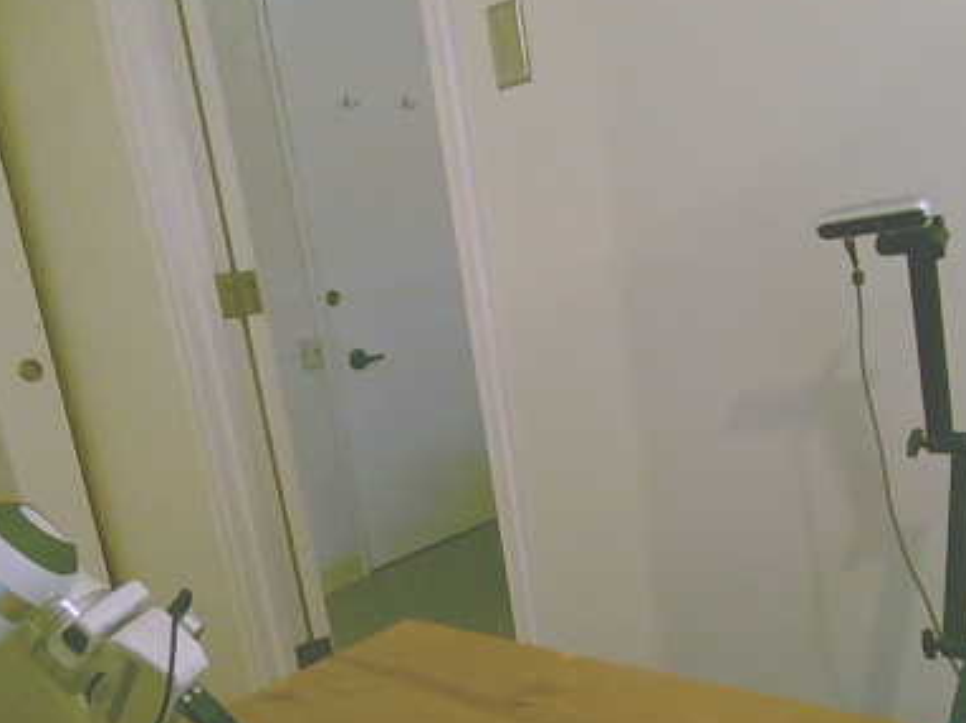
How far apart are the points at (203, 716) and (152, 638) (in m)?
0.080
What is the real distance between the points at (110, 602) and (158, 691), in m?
0.083
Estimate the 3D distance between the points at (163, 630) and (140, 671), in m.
0.042
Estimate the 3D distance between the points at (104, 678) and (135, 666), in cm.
5.4
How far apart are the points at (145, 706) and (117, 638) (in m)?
0.083
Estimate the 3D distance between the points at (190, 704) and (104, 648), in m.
0.083
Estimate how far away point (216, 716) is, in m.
0.844
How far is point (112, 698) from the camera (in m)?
0.888
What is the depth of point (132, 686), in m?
0.850
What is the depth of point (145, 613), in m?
0.828
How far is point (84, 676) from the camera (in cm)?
85.9
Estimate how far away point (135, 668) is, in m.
0.831
